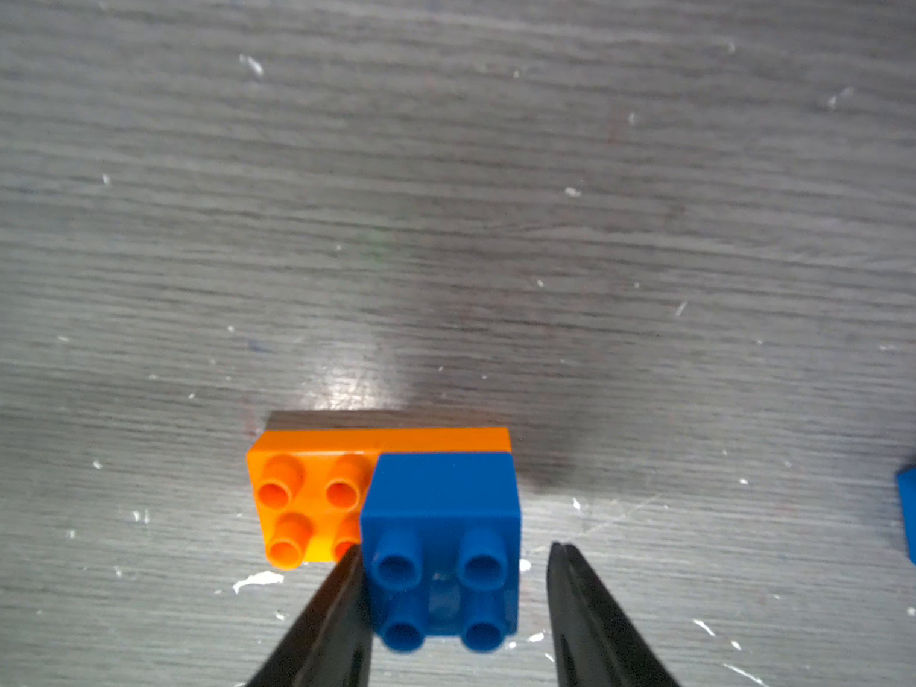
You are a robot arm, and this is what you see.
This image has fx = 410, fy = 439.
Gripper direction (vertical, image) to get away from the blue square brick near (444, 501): down.
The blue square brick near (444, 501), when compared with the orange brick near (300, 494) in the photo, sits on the right.
